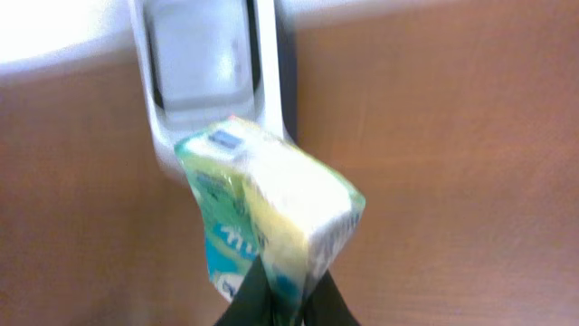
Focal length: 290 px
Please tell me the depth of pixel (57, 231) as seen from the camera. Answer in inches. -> Around 11in.
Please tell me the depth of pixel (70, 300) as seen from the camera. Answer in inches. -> Around 10in.
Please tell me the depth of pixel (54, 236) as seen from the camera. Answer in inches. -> Around 11in.
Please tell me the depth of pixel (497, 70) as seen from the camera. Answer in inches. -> Around 8in.
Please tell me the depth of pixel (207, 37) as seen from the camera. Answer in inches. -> Around 6in.
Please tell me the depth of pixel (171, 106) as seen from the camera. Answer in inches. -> Around 7in.
